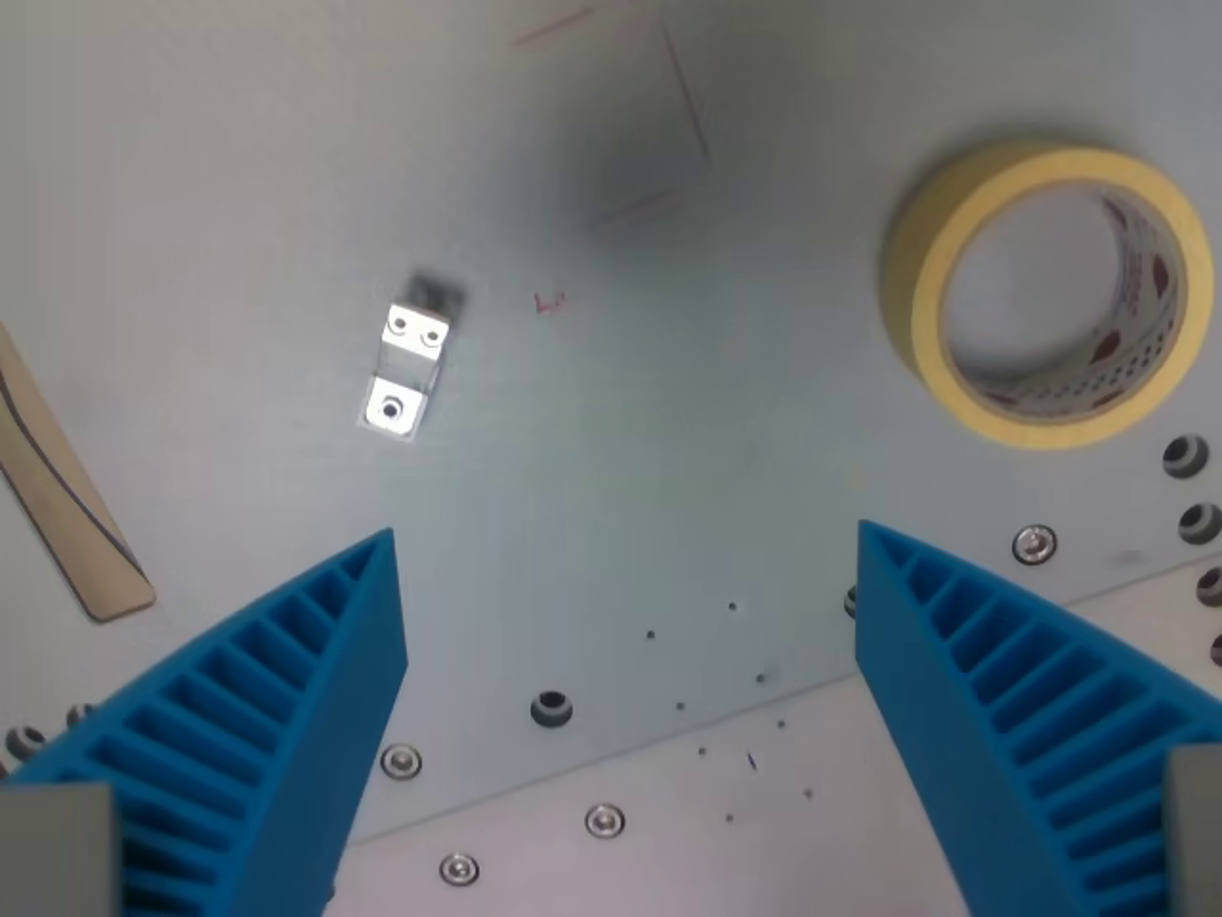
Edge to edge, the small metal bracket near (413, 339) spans 0.8 inches.
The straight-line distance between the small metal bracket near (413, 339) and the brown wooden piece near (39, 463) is 6.4 inches.
